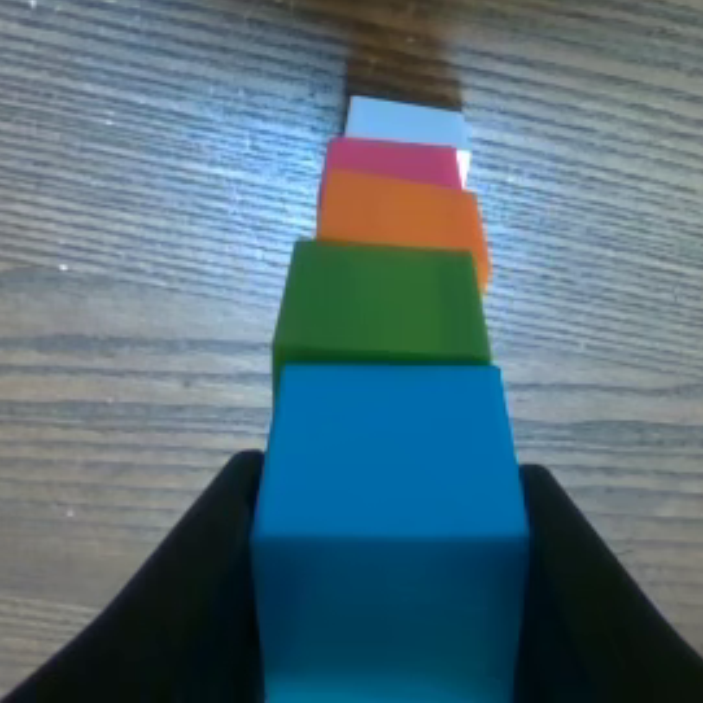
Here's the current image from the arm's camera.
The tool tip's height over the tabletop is 11 cm.
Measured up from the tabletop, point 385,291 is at 9 cm.
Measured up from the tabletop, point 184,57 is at 0 cm.
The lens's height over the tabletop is 18 cm.
